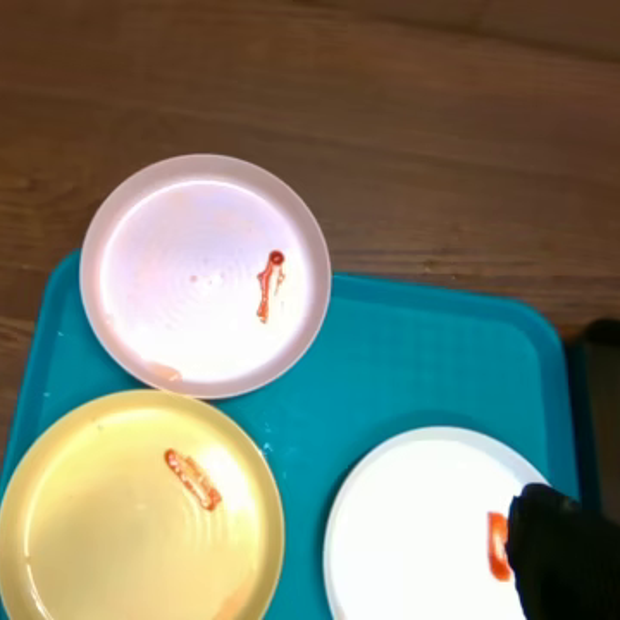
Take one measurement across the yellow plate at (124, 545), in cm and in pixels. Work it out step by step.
Actual span ≈ 18.3 cm
Opposite edges: (2, 505), (279, 505)
Span in pixels = 279 - 2 = 277 px
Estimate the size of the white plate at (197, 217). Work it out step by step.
Actual span ≈ 18.5 cm
Opposite edges: (83, 246), (326, 304)
Span in pixels = √((326 - 83)² + (304 - 246)²) = 250 px
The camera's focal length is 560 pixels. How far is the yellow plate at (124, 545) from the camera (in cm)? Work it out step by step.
Depth = focal length × actual span / span in pixels = 560 × 18.3 / 277 = 37.0 cm
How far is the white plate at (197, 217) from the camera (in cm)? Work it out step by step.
Depth = focal length × actual span / span in pixels = 560 × 18.5 / 250 = 41.4 cm
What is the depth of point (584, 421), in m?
0.416
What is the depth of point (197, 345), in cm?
42.4
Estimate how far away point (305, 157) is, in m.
0.502
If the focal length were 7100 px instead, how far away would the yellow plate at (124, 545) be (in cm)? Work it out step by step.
Depth = focal length × actual span / span in pixels = 7100 × 18.3 / 277 = 469.1 cm
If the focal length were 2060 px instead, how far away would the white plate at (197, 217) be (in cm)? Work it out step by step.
Depth = focal length × actual span / span in pixels = 2060 × 18.5 / 250 = 152.4 cm
